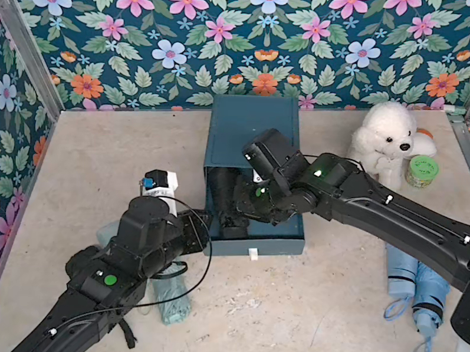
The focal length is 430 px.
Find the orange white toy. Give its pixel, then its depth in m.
(424, 144), 1.093 m
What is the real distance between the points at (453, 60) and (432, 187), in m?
0.351
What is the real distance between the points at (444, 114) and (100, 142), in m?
0.969
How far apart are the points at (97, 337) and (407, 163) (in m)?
0.810
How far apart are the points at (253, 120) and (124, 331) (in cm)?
48.7
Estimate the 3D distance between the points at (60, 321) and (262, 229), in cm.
41.4
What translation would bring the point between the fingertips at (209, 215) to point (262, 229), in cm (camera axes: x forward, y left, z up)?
4.0, -9.9, -3.3
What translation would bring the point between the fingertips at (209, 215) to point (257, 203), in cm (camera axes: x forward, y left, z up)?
-8.7, -8.4, 3.3
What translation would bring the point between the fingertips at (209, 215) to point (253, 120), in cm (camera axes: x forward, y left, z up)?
10.7, -8.3, 18.1
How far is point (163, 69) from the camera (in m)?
1.150
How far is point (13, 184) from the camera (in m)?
1.065
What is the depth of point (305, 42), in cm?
109.8
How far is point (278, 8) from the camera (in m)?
1.020
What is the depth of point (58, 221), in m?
1.012
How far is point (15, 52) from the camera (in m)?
1.062
